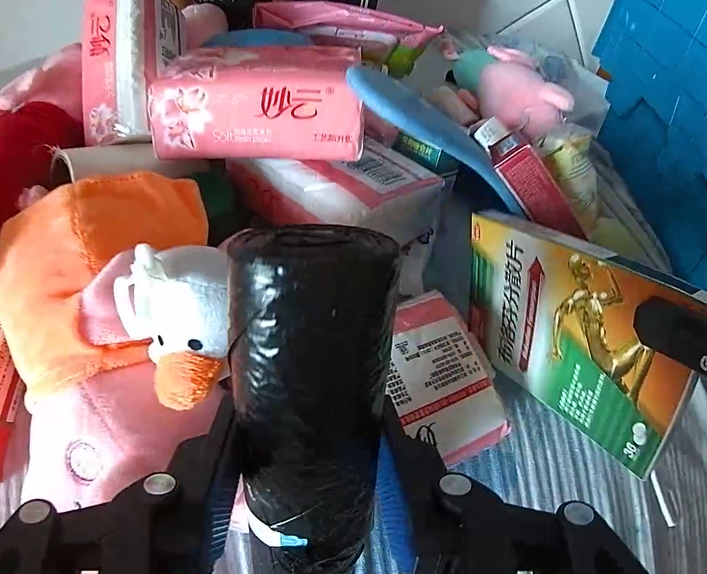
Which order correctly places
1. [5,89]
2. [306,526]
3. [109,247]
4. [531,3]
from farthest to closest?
[531,3], [5,89], [109,247], [306,526]

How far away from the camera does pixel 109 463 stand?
12.1cm

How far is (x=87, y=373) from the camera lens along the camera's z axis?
13.4cm

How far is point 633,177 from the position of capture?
15.94 inches

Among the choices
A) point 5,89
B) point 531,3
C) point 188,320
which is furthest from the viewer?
point 531,3

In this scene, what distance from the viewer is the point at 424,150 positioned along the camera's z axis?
0.280 m

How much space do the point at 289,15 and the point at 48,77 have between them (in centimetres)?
20.0

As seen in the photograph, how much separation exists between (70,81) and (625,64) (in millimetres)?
512

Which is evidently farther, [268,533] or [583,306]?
[583,306]

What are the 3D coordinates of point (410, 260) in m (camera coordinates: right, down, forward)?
(0.037, -0.017, 0.268)

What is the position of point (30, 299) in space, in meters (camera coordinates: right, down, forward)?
(-0.131, 0.004, 0.136)

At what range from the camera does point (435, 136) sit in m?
0.189

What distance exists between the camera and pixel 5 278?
0.470 feet

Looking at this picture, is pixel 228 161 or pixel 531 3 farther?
pixel 531 3

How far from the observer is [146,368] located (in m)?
0.144

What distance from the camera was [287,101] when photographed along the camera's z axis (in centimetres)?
19.6

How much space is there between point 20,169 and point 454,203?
313mm

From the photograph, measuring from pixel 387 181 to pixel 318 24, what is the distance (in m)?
0.193

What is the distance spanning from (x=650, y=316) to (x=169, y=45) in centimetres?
30.8

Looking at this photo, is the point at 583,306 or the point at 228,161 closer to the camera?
the point at 583,306

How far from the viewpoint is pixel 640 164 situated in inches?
15.05

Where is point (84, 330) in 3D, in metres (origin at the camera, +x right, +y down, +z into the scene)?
(-0.100, 0.016, 0.134)

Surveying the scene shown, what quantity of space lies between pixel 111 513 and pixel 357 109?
0.651ft
